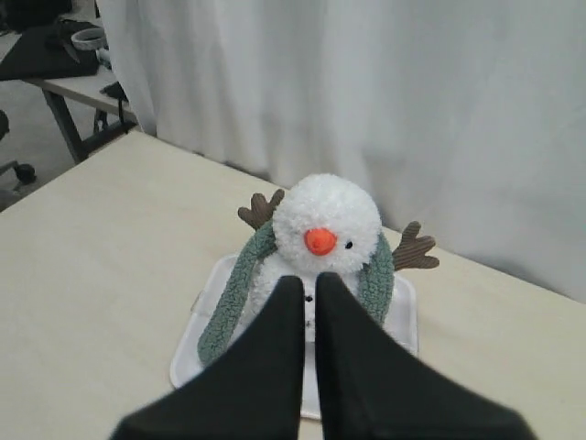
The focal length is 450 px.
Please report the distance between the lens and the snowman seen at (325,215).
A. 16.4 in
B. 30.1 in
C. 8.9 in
A
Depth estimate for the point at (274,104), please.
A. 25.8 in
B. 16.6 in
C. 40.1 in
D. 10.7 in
A
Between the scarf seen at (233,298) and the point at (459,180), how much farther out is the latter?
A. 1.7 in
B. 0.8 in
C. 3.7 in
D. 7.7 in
C
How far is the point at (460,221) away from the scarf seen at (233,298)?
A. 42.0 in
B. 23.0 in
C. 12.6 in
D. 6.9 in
C
